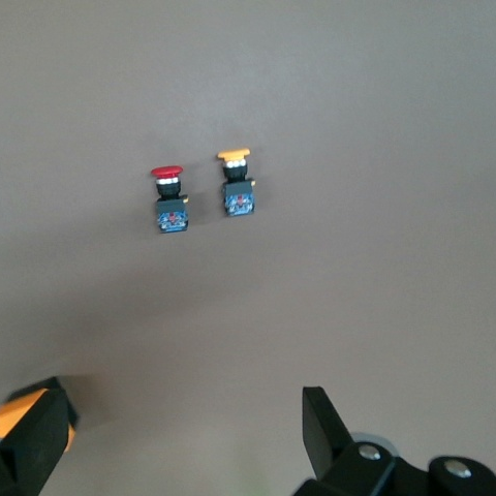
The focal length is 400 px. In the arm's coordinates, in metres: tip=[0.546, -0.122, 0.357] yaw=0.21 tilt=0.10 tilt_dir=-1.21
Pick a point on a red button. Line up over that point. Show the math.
Red button: pixel (167, 199)
Spot straight below the gripper: (195, 234)
Error right in the image ~ -0.032 m
Error up in the image ~ 0.048 m
Image right, in the arm's axes = (cos(yaw), sin(yaw)) = (cos(0.21), sin(0.21)) = (0.978, 0.208)
Image up, in the arm's axes = (-sin(yaw), cos(yaw)) = (-0.208, 0.978)
Move = error right * image right + error up * image up = -0.032 * (0.978, 0.208) + 0.048 * (-0.208, 0.978) = (-0.041, 0.040) m
Goal = tip + move = (0.546, -0.122) + (-0.041, 0.040) = (0.505, -0.082) m
Length of the move = sqrt((-0.041)**2 + 0.040**2) = 0.057 m
Lined up before the move (within 0.02 m)? 0.057 >= 0.02, so no
